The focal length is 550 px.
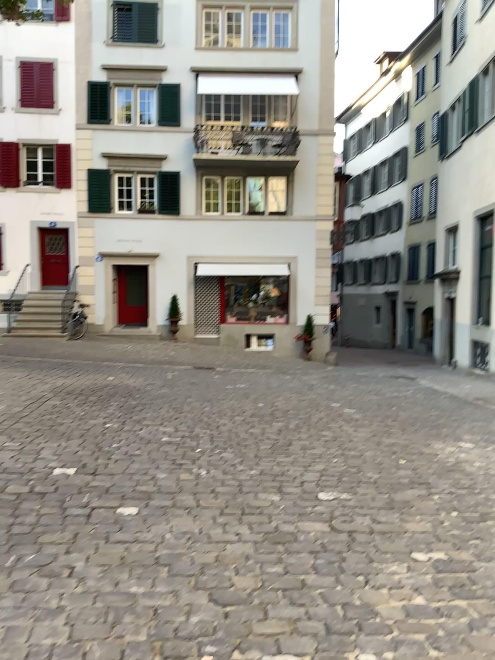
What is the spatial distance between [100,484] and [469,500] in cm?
255

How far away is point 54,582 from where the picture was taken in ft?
8.05

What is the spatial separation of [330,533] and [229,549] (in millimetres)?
642

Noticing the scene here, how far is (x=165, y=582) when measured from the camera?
252 cm

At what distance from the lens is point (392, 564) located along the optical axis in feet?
9.32

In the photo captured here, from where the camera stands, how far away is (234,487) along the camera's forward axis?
3.94 m

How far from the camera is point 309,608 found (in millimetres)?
2398

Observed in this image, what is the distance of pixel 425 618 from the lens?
2350 millimetres

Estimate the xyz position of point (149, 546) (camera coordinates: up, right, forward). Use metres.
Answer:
(-1.17, -0.51, 2.88)

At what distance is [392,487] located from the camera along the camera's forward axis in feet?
13.2

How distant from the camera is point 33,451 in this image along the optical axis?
442 cm

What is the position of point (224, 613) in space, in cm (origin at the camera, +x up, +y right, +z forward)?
(-123, -9, 233)

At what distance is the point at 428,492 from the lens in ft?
12.9

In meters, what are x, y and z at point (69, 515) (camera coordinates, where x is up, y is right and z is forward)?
(-1.13, -1.04, 3.23)
